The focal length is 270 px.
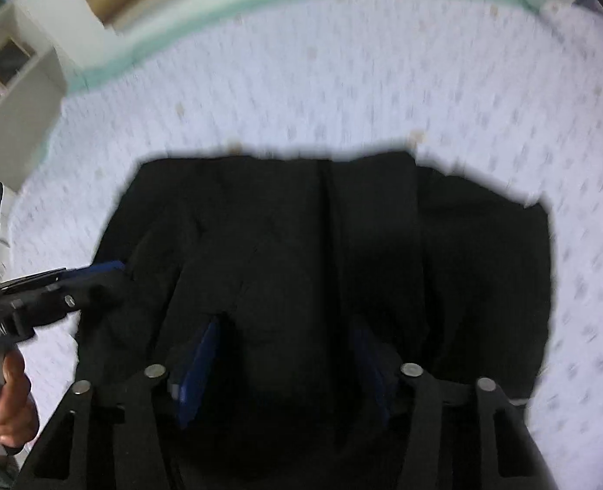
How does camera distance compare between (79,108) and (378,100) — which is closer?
(378,100)

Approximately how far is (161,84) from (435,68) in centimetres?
51.2

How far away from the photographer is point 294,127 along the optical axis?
0.884 feet

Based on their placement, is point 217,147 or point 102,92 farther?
point 102,92

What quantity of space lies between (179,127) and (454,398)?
42.2 cm

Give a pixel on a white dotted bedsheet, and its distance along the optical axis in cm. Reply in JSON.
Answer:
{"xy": [371, 82], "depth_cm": 26.4}

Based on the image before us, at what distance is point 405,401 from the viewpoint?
2.68 inches

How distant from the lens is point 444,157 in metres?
0.206

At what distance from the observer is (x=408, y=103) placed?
0.784ft

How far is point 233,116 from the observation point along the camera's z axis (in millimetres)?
309

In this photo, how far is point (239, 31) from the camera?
0.415 metres

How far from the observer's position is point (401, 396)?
7.0cm

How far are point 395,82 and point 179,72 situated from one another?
0.431 m

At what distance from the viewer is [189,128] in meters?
0.330

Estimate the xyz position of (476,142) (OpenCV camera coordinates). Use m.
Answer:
(0.167, -0.097, 0.200)

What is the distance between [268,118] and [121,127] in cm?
37.5

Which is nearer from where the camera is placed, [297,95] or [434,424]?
[434,424]

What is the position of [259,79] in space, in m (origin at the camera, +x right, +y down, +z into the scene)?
(-0.057, -0.238, 0.328)
